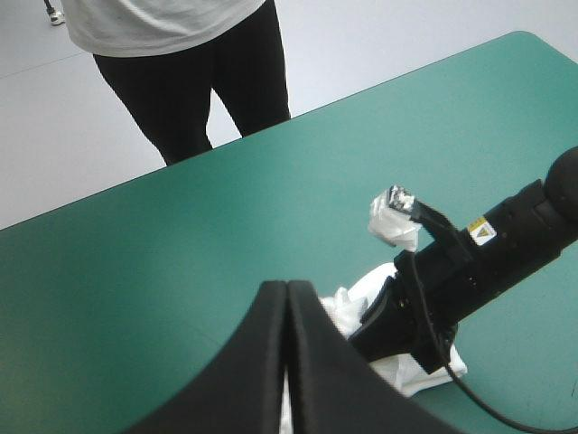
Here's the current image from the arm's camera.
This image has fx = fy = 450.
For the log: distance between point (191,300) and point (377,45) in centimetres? 190.9 cm
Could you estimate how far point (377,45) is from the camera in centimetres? 216.5 cm
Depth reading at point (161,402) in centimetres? 48.2 cm
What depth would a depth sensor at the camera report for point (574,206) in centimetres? 32.8 cm
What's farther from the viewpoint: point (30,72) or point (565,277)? Point (30,72)
